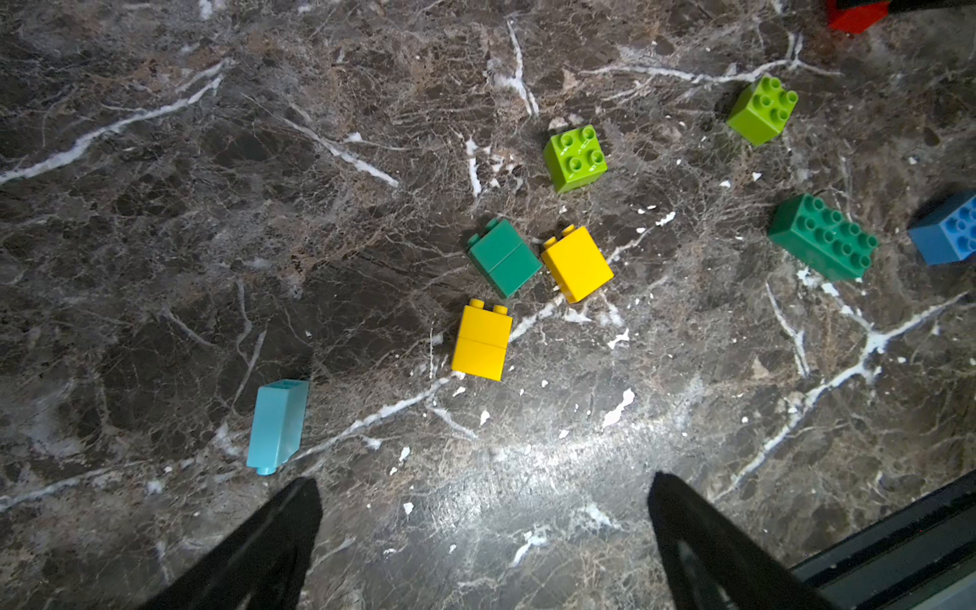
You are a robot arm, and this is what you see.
fingertip proximity the lime brick at <764, 107> or the small yellow brick at <577, 265> ... The small yellow brick
lateral and vertical gripper move to the small dark green plastic brick at <828, 242> ... Right: 25 cm / up: 1 cm
camera range to the small dark green plastic brick at <828, 242> ... 24 cm
